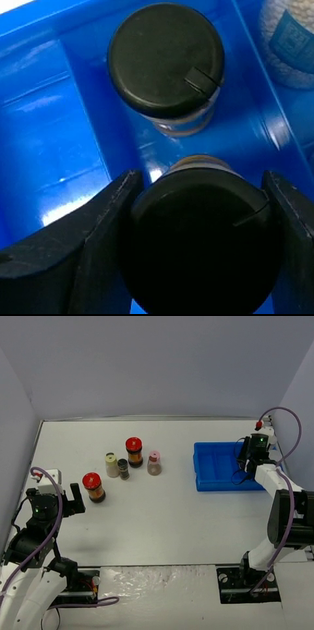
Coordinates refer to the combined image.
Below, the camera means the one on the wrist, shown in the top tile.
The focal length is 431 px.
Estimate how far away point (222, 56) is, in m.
0.15
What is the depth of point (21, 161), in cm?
24.9
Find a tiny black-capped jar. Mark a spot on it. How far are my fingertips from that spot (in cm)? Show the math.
Where the fingertips would meet: at (201, 180), depth ≈ 14.9 cm
Tiny black-capped jar: at (203, 242), depth ≈ 10.2 cm
Forward = object depth - fingertip depth = 10.2 - 14.9 = -4.7 cm
Right of the fingertips ≈ 0.0 cm
Down from the fingertips ≈ 0.8 cm
Straight-line distance = √(forward² + right² + down²) = √((-4.7)² + 0.0² + 0.8²) = 4.8 cm
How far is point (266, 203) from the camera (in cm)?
10.6
